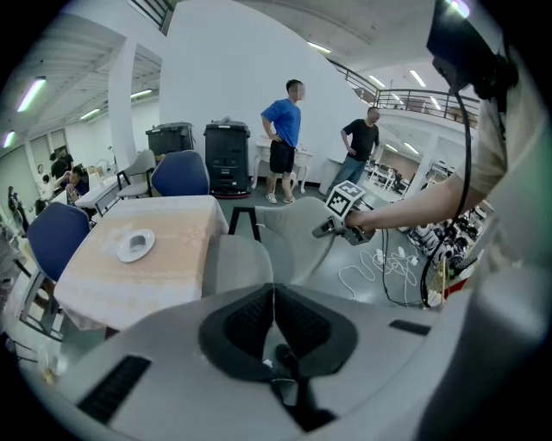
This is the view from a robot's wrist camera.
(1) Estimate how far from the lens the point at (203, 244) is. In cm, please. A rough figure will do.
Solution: Its depth is about 40 centimeters.
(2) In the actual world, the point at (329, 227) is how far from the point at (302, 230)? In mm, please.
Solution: About 160 millimeters apart.
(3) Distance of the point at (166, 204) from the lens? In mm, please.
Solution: 524 millimeters from the camera.
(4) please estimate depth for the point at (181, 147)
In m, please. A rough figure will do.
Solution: Depth: 1.38 meters.
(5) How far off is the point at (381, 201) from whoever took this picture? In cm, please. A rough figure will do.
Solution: 314 centimeters, roughly.
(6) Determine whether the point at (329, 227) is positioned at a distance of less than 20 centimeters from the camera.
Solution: Nope.
